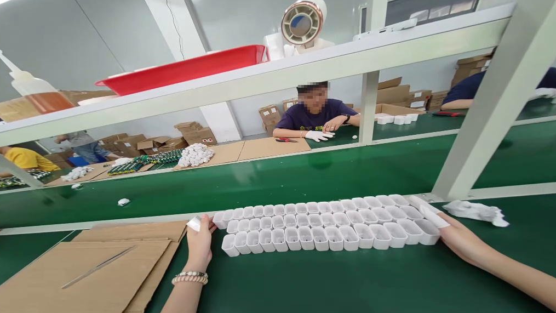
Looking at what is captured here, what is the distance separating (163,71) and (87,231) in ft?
2.386

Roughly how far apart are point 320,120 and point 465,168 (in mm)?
914

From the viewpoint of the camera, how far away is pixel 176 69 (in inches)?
12.16

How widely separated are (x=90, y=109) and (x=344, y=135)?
3.309 feet

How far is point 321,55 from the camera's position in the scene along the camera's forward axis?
1.016ft

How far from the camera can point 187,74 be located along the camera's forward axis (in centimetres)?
31.6

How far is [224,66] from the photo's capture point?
32.4 centimetres

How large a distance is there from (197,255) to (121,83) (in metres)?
0.473

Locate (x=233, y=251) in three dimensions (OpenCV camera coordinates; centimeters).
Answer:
(-9.9, 27.7, 35.9)

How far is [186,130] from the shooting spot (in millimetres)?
3599

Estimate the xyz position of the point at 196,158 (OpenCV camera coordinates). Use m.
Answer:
(-0.462, 0.018, 0.936)

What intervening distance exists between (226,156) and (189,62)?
2.360 feet

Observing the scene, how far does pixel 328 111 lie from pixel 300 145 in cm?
42.7

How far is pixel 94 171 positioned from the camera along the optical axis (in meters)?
1.164

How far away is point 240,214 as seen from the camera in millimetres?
447

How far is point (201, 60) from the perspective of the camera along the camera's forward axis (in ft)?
1.018

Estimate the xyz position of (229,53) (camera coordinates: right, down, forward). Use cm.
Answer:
(-8.8, -24.3, 31.6)

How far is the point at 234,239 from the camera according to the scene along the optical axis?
37.0 cm
